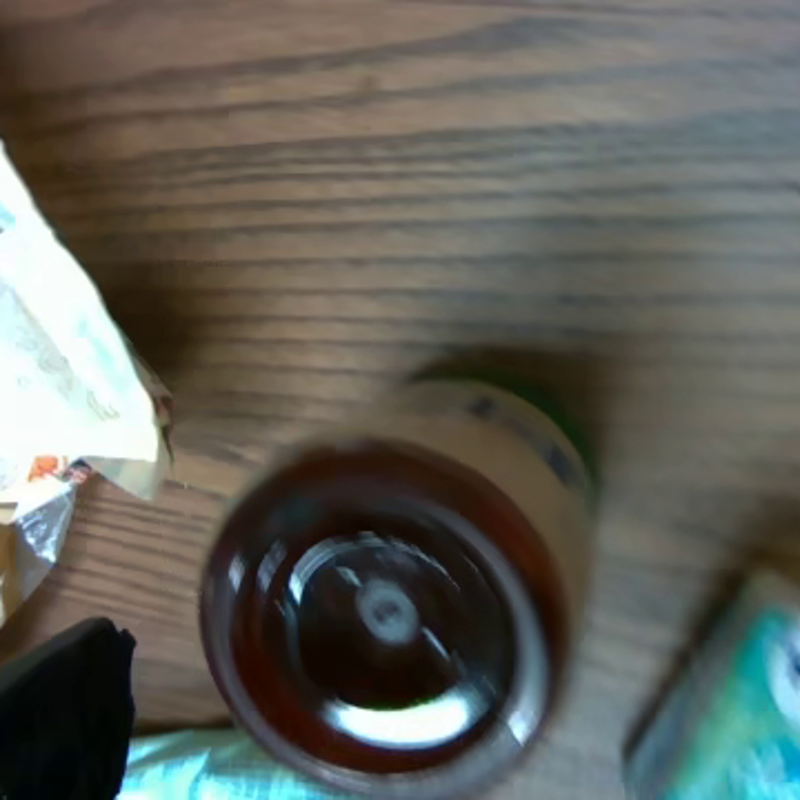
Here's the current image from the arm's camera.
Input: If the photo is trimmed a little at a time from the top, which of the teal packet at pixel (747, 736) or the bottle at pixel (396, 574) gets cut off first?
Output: The bottle
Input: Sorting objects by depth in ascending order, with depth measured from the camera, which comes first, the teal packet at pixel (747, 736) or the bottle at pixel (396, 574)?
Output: The bottle
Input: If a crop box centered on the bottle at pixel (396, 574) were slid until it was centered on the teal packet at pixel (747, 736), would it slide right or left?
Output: Right
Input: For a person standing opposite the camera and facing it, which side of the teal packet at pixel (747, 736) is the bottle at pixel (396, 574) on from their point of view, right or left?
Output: Right
